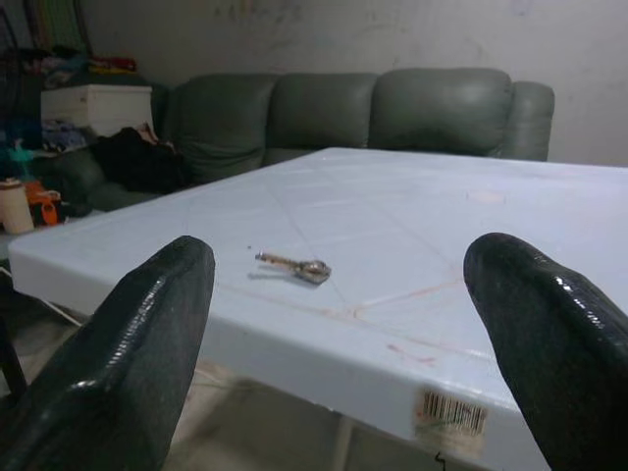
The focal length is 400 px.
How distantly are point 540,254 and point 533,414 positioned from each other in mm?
32

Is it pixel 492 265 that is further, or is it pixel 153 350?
pixel 492 265

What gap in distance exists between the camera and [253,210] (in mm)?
465

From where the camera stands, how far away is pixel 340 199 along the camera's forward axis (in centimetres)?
52.1

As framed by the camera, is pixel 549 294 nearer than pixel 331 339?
Yes

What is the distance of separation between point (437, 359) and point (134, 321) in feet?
0.58

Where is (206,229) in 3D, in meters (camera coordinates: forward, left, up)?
(0.396, 0.108, 0.001)

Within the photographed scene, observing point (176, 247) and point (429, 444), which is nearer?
point (176, 247)

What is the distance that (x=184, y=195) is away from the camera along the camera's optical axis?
0.52 m

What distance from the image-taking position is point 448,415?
0.598 feet

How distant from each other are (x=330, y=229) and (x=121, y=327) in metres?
0.34

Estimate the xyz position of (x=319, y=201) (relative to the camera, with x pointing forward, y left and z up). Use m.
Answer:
(0.509, -0.005, 0.036)

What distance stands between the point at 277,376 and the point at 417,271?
0.456 ft

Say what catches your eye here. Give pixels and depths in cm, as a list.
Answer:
- barcode sticker (449,414): 18.2 cm

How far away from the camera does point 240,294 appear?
0.887 feet

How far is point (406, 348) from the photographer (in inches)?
8.38

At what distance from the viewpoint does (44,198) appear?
1.22 m

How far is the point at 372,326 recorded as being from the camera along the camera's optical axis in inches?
9.28
